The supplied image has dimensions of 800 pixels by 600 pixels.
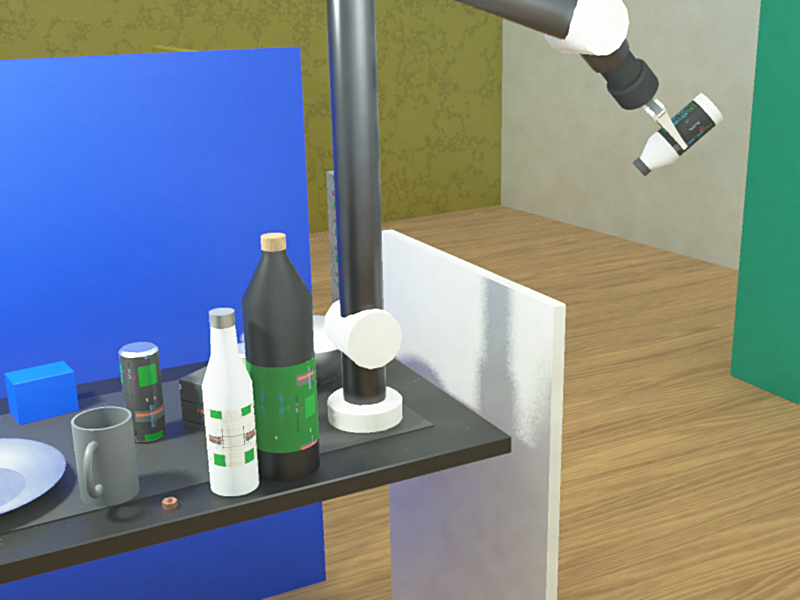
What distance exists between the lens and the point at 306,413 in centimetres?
125.6

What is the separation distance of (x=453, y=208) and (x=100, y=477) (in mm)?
4859

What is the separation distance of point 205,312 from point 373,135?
2.505 feet

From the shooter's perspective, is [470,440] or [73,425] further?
[470,440]

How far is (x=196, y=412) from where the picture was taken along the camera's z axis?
1419 mm

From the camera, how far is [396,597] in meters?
2.011

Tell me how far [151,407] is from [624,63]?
823 millimetres

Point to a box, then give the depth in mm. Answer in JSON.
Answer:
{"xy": [41, 392], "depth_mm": 1460}

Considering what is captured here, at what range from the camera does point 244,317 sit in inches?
48.32

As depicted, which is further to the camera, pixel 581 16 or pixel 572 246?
pixel 572 246

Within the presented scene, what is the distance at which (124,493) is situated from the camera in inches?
48.10

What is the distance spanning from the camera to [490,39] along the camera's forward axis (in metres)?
5.796

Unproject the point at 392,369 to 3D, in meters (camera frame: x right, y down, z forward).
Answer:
(-0.012, 0.115, 1.645)

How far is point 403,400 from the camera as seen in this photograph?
151.9 cm

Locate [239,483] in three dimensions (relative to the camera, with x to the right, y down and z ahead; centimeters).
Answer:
(-19.9, 22.7, 123.1)

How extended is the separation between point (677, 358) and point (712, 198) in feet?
4.645

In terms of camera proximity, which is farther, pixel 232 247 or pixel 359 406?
pixel 232 247

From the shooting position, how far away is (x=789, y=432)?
292.8 centimetres
